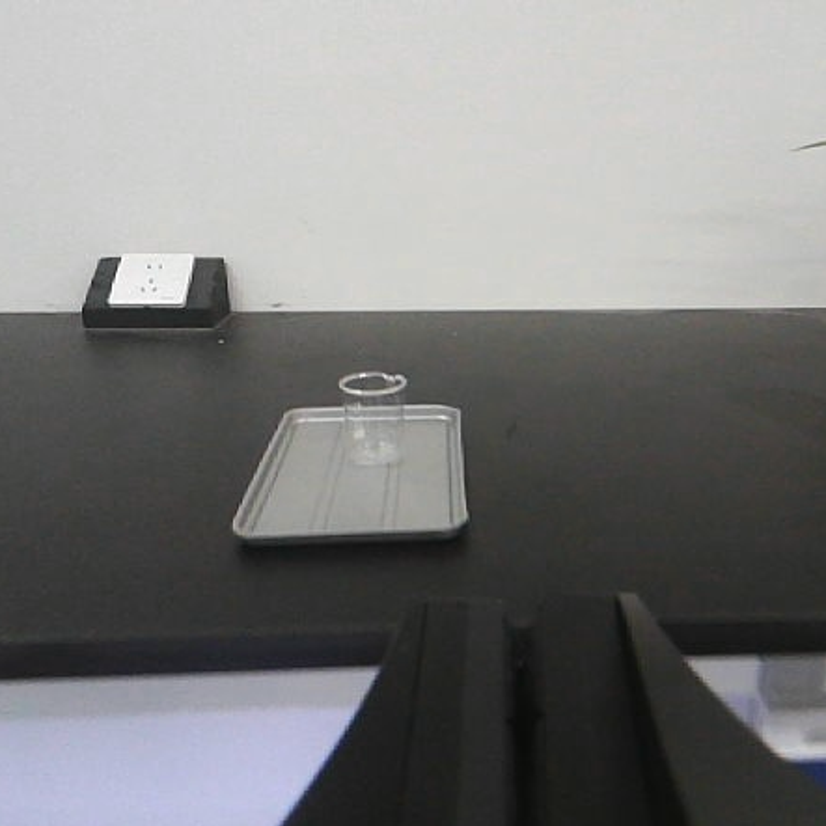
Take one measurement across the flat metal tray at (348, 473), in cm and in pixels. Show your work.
Physical size: about 14.7 cm
Edge pixels: (252, 477), (463, 470)
Apparent size = sqrt((463 - 252)^2 + (477 - 470)^2) = 211 px
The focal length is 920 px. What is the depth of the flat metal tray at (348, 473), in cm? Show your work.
Distance from the camera = focal length * physical size / apparent size = 920 * 14.7 / 211 = 64.1 cm
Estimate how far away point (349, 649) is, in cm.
49.3
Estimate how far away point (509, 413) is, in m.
0.807
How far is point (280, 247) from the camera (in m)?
1.147
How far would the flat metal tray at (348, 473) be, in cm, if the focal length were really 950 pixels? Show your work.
Distance from the camera = focal length * physical size / apparent size = 950 * 14.7 / 211 = 66.2 cm
